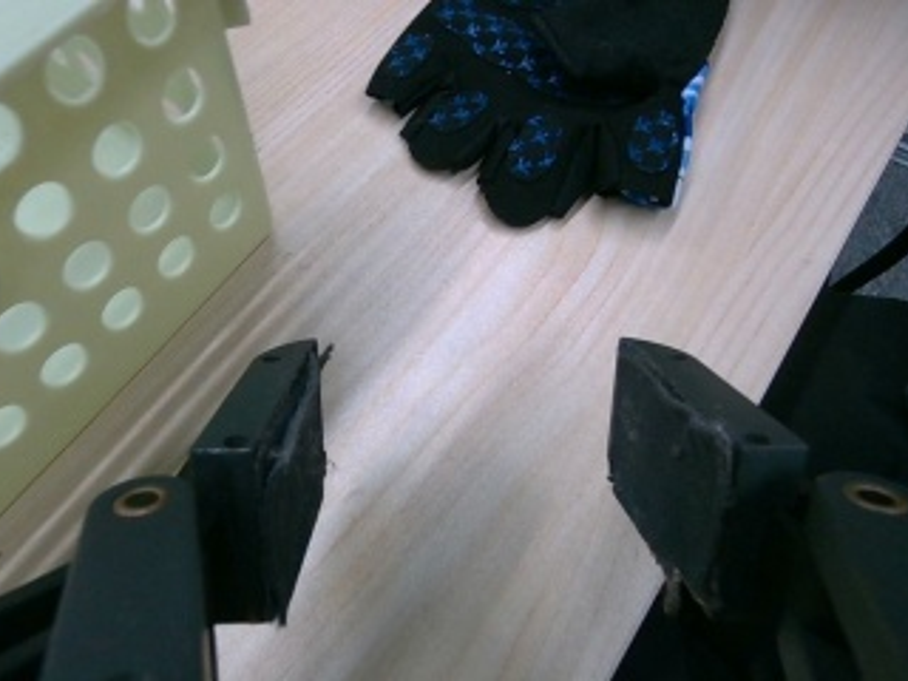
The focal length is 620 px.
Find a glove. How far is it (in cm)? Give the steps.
Location: (534, 103)
Opposite edges: (401, 113), (690, 113)
Apparent size = 690 - 401 = 289 px
Actual size ≈ 7.8 cm
Distance = focal length * actual size / apparent size = 620 * 7.8 / 289 = 16.7 cm
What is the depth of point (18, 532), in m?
0.122
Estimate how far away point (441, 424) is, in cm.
13.3
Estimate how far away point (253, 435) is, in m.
0.070
